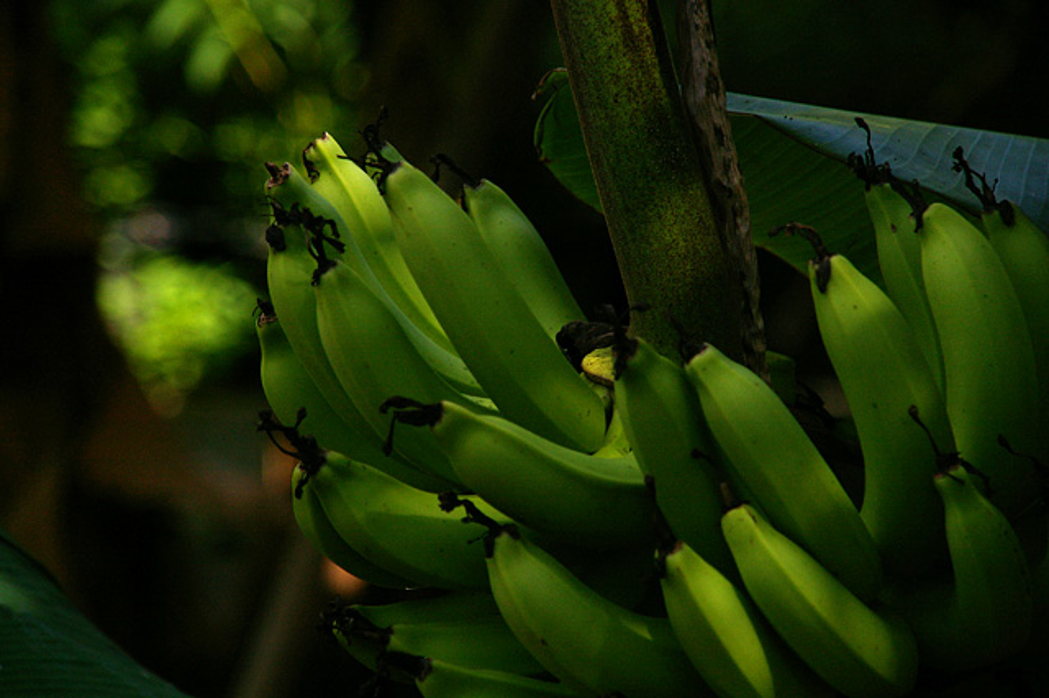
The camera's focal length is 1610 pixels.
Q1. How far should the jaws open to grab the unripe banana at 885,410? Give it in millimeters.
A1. 41 mm.

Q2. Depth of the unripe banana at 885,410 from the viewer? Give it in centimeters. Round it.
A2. 72 cm.

